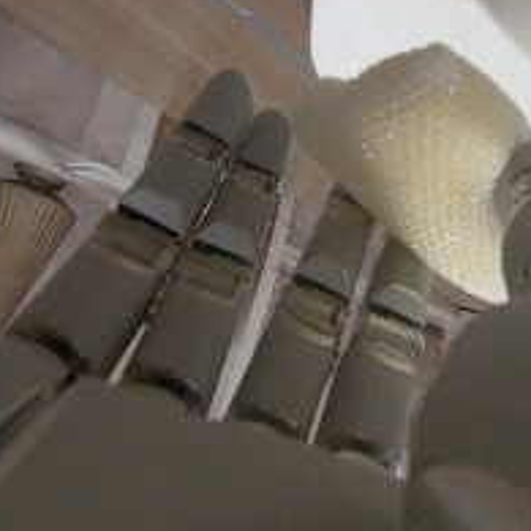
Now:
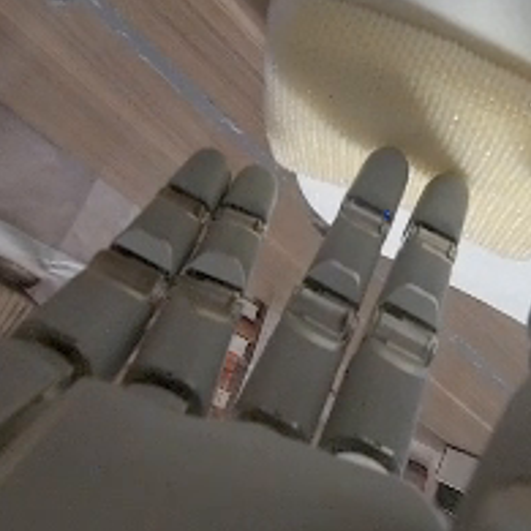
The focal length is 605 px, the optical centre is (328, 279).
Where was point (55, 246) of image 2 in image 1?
[75, 148]
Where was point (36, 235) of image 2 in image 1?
[56, 140]
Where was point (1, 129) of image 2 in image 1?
[7, 35]
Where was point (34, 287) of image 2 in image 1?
[61, 190]
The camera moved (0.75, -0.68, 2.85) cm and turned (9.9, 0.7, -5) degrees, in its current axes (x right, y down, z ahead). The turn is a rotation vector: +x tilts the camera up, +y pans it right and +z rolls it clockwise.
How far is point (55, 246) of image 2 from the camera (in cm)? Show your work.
In image 1: (75, 148)
Lens distortion: small, but non-square pixels can throw off triangulation
Depth by eye ~ 49.7 cm
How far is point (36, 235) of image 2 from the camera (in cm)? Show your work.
In image 1: (56, 140)
Lens distortion: small, but non-square pixels can throw off triangulation
Depth by eye ~ 48.8 cm
